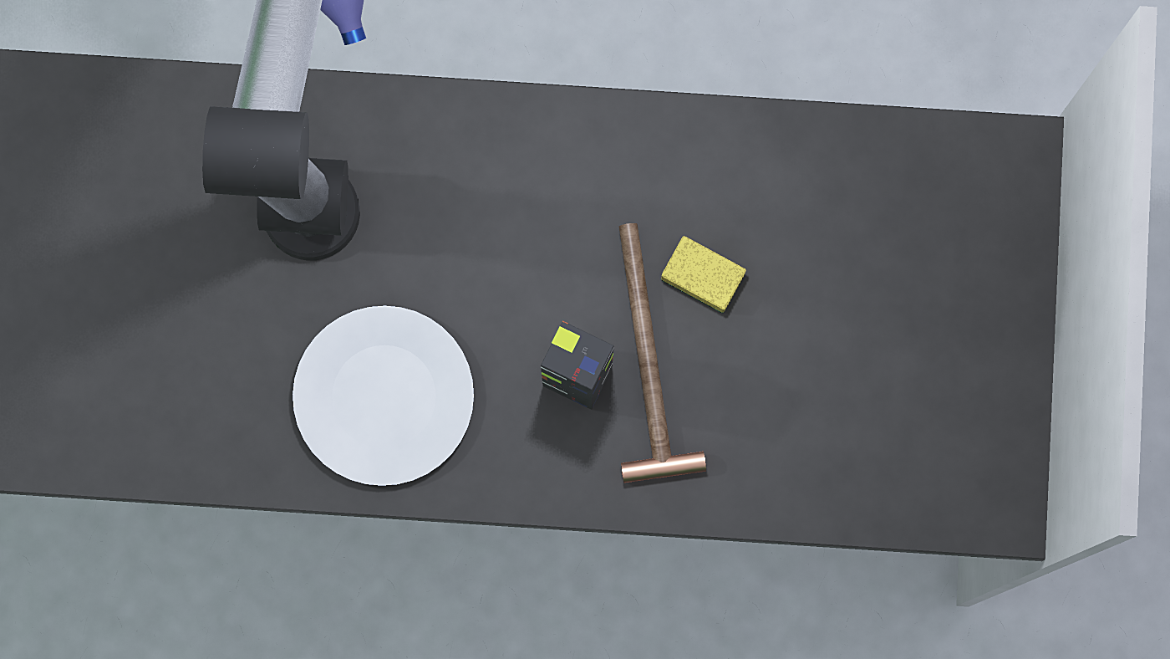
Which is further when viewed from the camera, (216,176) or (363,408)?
(363,408)

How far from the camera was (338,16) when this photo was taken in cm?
385.9

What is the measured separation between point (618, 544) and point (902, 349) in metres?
1.03

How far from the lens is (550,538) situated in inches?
192.76

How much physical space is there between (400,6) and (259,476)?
51.13 inches

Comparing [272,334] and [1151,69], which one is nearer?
[1151,69]

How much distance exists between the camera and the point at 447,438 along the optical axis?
3.96 metres

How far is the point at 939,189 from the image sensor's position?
4.02 meters

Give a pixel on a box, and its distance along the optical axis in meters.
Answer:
(577, 365), 3.773 meters

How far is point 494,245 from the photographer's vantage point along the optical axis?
4.01 metres

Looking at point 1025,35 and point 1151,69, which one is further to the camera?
point 1025,35

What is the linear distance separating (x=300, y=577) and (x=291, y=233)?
1058mm

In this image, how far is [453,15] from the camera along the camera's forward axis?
502.3 cm

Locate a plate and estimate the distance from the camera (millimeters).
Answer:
(383, 395), 3975 millimeters

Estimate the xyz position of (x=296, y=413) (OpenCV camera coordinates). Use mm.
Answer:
(-382, 111, 3958)

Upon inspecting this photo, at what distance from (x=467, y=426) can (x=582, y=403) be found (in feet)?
0.51

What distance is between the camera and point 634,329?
13.042ft

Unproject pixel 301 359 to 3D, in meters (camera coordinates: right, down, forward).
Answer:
(-0.376, 0.039, 3.968)

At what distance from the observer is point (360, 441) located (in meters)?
3.97
